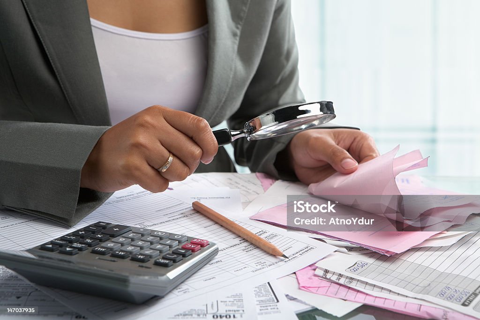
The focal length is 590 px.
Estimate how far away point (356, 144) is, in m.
0.928
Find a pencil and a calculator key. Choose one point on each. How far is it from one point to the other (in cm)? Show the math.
Pencil: pixel (237, 230), depth ≈ 68.2 cm
Calculator key: pixel (116, 230), depth ≈ 62.8 cm
Difference in the image plane ≈ 12.9 cm
Depth difference = 68.2 - 62.8 = 5.4 cm
Straight-line distance = sqrt(difference in the image plane^2 + depth difference^2) = sqrt(12.9^2 + 5.4^2) = 14.0 cm
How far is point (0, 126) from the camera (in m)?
0.758
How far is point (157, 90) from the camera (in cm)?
99.0
